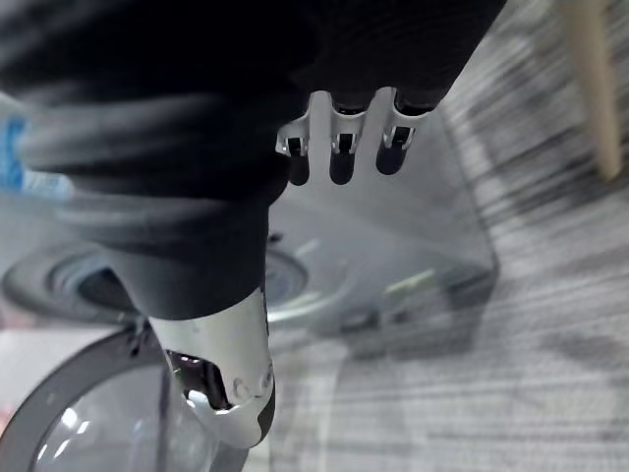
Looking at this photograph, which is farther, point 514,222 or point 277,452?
point 277,452

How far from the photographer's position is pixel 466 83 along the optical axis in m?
0.61

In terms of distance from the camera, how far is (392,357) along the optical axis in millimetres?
652

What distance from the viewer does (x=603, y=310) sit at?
0.41 meters

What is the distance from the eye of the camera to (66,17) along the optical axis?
34 mm

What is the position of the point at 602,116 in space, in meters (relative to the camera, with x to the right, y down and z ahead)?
(0.307, -0.135, 0.301)

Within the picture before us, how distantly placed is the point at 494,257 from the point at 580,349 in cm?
17.7

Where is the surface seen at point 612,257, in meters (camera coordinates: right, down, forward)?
(0.431, 0.015, 0.412)

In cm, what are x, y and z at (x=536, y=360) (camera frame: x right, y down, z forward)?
(35.8, 17.8, 46.2)

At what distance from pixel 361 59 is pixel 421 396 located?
0.67m

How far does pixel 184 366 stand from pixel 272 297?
418 millimetres

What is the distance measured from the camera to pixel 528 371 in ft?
1.53

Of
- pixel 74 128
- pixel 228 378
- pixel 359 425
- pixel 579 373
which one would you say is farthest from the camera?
pixel 359 425

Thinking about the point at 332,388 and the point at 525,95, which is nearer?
the point at 525,95

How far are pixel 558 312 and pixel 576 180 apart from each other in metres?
0.20

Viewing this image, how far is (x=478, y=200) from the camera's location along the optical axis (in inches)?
22.07

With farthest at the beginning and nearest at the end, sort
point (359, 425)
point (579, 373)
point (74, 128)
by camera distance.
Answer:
1. point (359, 425)
2. point (579, 373)
3. point (74, 128)

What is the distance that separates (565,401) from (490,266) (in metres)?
0.22

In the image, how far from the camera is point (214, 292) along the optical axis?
0.189ft

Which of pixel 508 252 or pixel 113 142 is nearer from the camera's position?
pixel 113 142

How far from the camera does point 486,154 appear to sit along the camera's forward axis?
559mm

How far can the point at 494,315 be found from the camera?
0.51 m

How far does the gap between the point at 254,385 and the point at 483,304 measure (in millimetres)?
563
